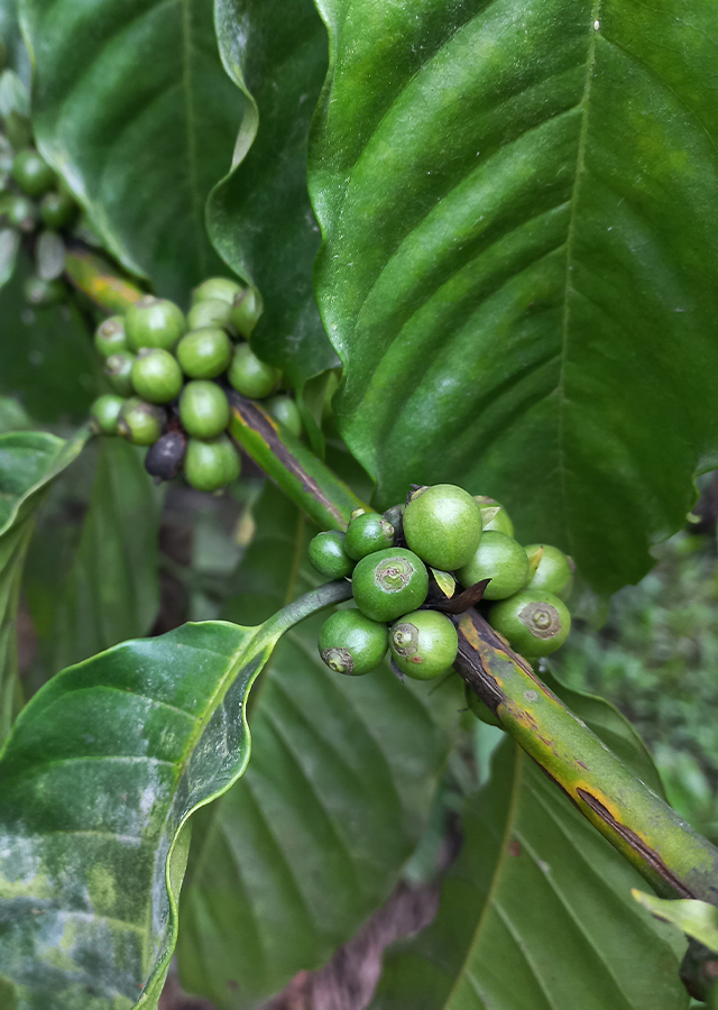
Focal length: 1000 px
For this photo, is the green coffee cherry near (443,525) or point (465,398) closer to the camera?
The green coffee cherry near (443,525).
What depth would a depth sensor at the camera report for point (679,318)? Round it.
18 centimeters.
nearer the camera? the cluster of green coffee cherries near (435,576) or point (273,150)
The cluster of green coffee cherries near (435,576).
